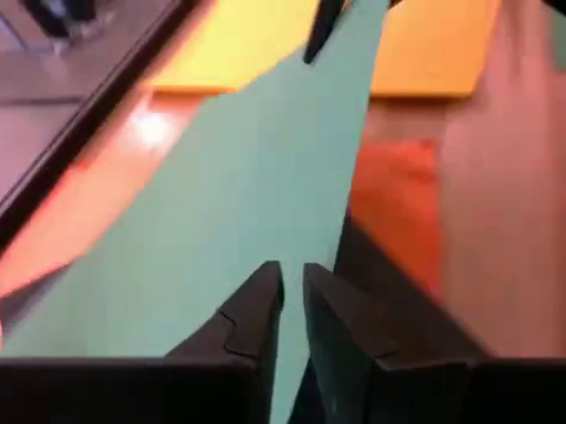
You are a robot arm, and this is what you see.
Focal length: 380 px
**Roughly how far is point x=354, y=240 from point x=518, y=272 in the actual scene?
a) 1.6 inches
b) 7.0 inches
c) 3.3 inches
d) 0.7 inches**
c

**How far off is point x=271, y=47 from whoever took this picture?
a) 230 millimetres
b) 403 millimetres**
b

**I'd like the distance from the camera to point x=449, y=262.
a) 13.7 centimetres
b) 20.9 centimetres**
b

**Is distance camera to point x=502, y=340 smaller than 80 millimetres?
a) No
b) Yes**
a

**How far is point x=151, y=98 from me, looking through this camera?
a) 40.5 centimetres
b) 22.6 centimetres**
a

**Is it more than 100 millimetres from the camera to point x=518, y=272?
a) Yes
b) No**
a

